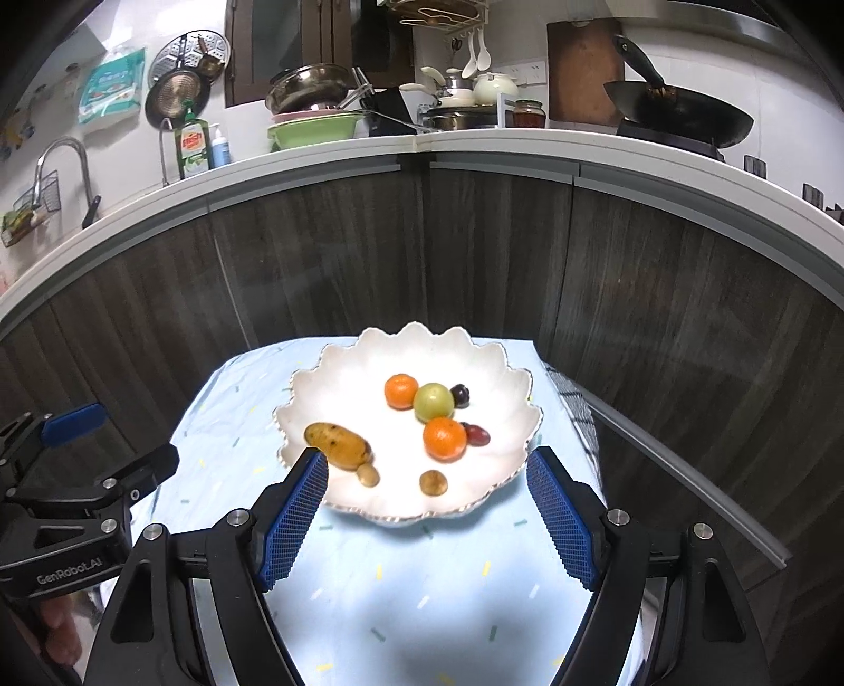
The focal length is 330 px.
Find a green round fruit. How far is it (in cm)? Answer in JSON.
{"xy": [433, 402], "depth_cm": 36.6}
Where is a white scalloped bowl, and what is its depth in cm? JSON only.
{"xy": [338, 370], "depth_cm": 41.7}
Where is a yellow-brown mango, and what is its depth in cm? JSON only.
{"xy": [338, 446], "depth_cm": 31.1}
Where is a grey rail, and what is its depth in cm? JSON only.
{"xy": [685, 474], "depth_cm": 35.1}
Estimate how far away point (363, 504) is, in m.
0.29
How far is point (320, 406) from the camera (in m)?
0.39
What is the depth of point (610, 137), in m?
0.26
